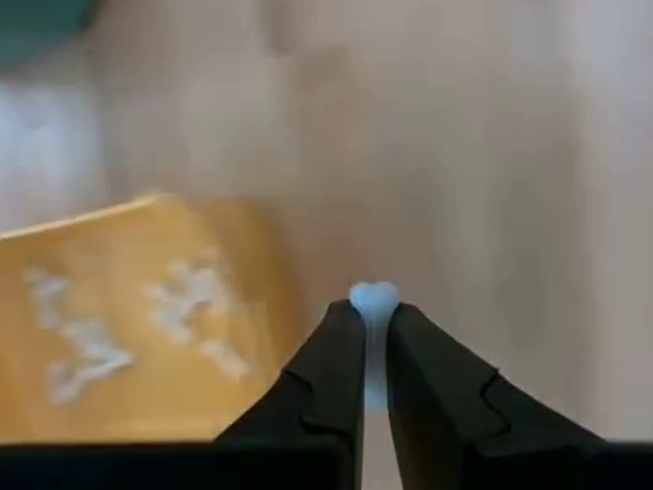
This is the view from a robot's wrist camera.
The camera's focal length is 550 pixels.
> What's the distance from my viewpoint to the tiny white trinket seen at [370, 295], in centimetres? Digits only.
10.7
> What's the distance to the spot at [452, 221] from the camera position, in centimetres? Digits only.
24.3
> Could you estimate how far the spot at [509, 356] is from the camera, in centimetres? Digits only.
24.9
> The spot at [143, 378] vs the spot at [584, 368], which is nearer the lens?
spot at [584, 368]
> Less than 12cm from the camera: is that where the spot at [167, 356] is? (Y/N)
N
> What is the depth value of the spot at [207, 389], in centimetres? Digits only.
28.9
